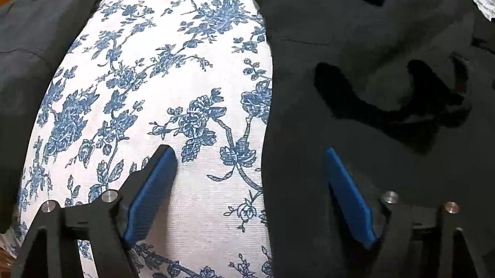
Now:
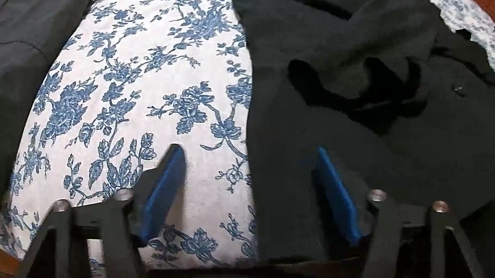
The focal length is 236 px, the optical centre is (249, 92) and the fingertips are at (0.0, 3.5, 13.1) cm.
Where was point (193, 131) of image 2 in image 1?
[199, 157]
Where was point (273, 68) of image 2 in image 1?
[297, 69]
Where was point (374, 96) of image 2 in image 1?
[414, 106]
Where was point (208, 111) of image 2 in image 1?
[218, 129]
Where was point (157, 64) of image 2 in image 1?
[164, 67]
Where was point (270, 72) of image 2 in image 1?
[294, 75]
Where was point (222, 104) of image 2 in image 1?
[235, 119]
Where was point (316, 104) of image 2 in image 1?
[345, 115]
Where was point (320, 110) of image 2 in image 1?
[350, 123]
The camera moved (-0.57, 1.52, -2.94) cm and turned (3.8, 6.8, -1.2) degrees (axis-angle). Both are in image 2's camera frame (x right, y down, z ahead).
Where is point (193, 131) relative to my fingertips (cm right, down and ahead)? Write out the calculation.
Same point in image 1: (199, 157)
Lens distortion: small
With the camera's turn undone = (199, 157) rotated by (-3.8, -6.8, 1.2) degrees = (166, 175)
Disparity in y = 175 - 131 = 44 px
Pixels from centre = 175 - 92 = 83 px
Depth = (focal length * move down - pixels from centre * move ahead) / disparity = (236 * 1.52 - 83 * (-2.94)) / 44 = (358.72 - (-244.02)) / 44 = 602.74 / 44 = 13.7 cm
Right of the camera ~ -3.4 cm
Down from the camera ~ 2.3 cm
Offset = (right, down, depth) - fingertips = (-3.4, 2.3, 13.7) - (0.0, 3.5, 13.1) = (-3.4, -1.2, 0.6) cm
Would the fingertips close on that exact spot? maybe
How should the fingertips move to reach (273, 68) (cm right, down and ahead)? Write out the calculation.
Same point in image 1: (297, 69)
Lens distortion: small
With the camera's turn undone = (297, 69) rotated by (-3.8, -6.8, 1.2) degrees = (269, 86)
Disparity in y = 86 - 68 = 18 px
Pixels from centre = 86 - 92 = -6 px
Depth = (focal length * move down - pixels from centre * move ahead) / disparity = (236 * 1.52 - (-6) * (-2.94)) / 18 = (358.72 - 17.64) / 18 = 341.08 / 18 = 18.9 cm
Right of the camera = (x - centre x) * depth / focal length = (273 - 249) * 18.9 / 236 = 1.9 cm
Down from the camera = (y - centre y) * depth / focal length = (68 - 92) * 18.9 / 236 = -1.9 cm
Offset = (right, down, depth) - fingertips = (1.9, -1.9, 18.9) - (0.0, 3.5, 13.1) = (1.9, -5.4, 5.8) cm
Would the fingertips close on that exact spot? no
